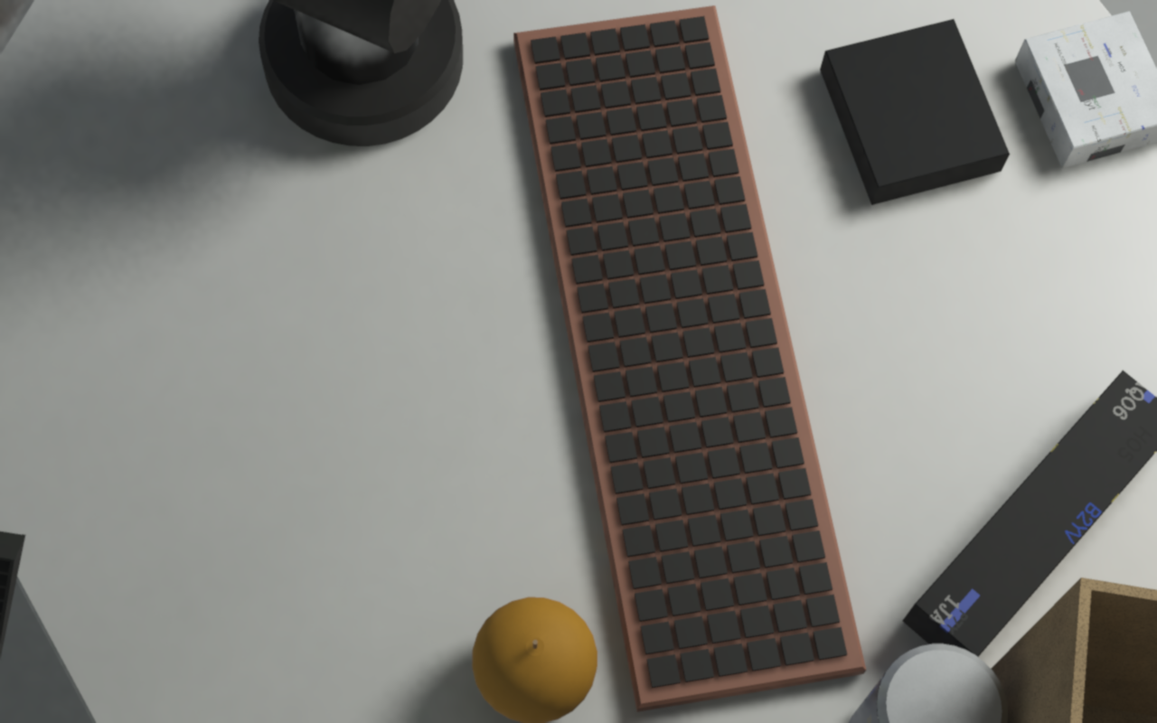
Prompt: Calculate the distance from the spot at pixel 562,188 to the keyboard at pixel 683,362. No need to be exact.
Response: 134 millimetres.

Prompt: Camera distance of the spot at pixel 562,188? No need to be exact.
Response: 1219 millimetres.

Prompt: How far does the spot at pixel 1105,478 lie from the point of view of this shot? No need to be exact.
Response: 1137 millimetres.

Prompt: How far away does the keyboard at pixel 683,362 sit from the point where this was shot? No need to be exact.
Response: 1179 millimetres.

Prompt: need distance the spot at pixel 597,74 to the box at pixel 1040,521
No need to be exact.
Response: 387 millimetres.

Prompt: What's the distance to the box at pixel 1040,521 from the camera position? No need to be exact.
Response: 1126 millimetres.

Prompt: Between the spot at pixel 607,538 and the spot at pixel 1105,478, what's the distance? No need to be exact.
Response: 284 millimetres.

